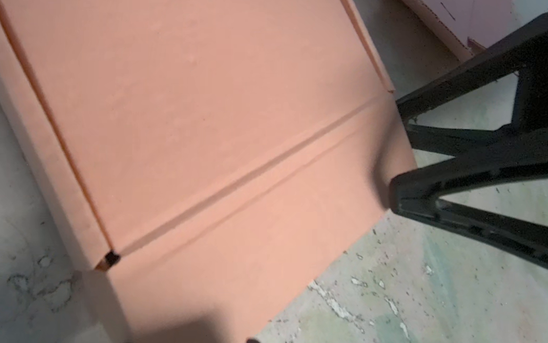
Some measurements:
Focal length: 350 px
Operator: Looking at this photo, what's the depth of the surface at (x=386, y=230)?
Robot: About 22.7 cm
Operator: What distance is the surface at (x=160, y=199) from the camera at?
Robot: About 9.6 cm
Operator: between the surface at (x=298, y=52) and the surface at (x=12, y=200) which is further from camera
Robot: The surface at (x=298, y=52)
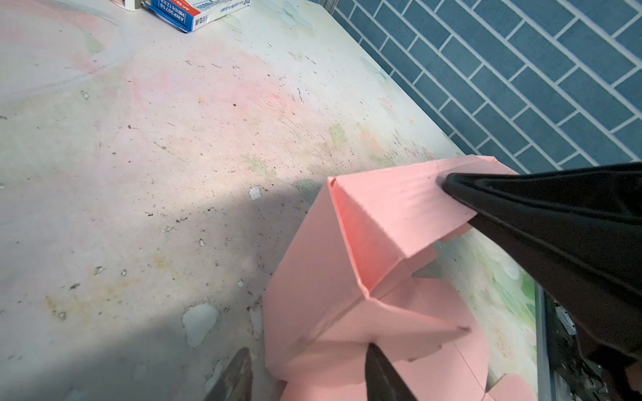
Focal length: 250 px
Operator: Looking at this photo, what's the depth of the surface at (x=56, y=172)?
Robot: About 13.6 cm
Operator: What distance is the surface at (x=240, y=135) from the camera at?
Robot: About 23.6 cm
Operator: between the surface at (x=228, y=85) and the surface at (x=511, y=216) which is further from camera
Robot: The surface at (x=228, y=85)
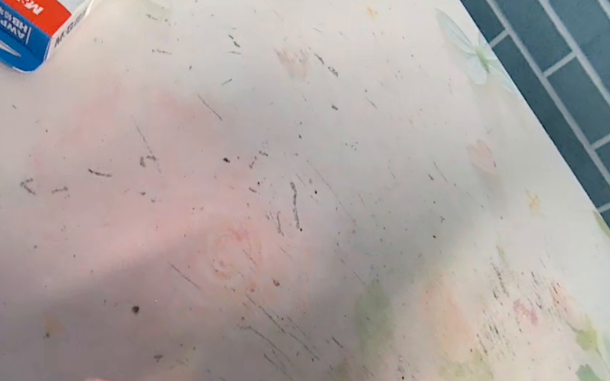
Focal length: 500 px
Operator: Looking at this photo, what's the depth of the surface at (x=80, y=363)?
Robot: About 17.6 cm
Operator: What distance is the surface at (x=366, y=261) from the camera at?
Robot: About 29.8 cm
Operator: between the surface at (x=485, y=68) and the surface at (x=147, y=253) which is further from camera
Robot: The surface at (x=485, y=68)
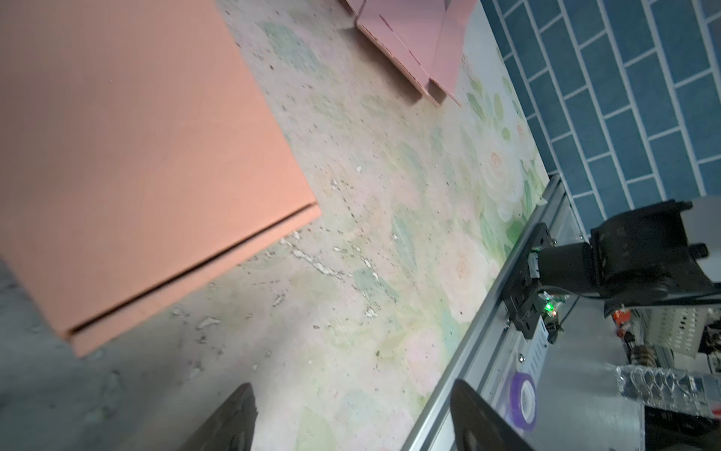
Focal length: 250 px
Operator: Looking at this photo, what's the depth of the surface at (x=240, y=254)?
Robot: About 10.9 cm
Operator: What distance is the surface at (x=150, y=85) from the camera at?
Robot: About 9.9 cm
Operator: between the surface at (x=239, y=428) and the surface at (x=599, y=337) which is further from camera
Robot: The surface at (x=599, y=337)
